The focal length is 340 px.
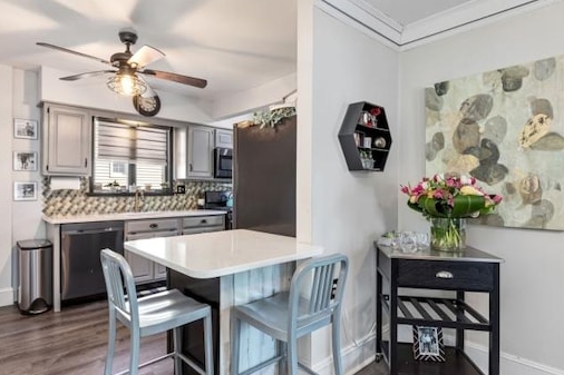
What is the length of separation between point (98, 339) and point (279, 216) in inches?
72.6

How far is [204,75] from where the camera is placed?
12.6ft

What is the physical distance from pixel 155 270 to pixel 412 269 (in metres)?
3.07

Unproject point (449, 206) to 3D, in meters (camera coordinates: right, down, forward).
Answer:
(0.97, 0.11, 2.06)

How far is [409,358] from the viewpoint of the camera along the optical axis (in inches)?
91.5

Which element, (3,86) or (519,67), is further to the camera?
(3,86)

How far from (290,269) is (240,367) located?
63 cm

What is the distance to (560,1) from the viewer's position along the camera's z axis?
216 centimetres

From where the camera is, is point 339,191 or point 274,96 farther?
point 274,96

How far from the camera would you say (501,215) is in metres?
2.35

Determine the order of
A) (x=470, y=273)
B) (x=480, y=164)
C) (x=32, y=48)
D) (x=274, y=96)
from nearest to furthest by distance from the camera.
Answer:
(x=470, y=273) → (x=480, y=164) → (x=32, y=48) → (x=274, y=96)

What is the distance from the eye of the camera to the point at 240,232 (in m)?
2.51

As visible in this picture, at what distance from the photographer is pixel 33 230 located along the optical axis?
11.8 feet

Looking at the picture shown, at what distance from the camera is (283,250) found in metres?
1.87

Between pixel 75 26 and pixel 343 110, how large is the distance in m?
2.22

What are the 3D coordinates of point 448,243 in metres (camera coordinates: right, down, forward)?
(1.01, 0.34, 2.16)

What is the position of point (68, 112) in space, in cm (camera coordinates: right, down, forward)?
(-240, -84, 363)

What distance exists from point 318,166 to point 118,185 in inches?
127

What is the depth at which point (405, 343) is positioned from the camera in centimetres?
260

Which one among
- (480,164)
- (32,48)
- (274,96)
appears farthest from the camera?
(274,96)

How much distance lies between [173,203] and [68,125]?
172 centimetres

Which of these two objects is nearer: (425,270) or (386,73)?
(425,270)

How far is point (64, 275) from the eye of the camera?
3317 millimetres
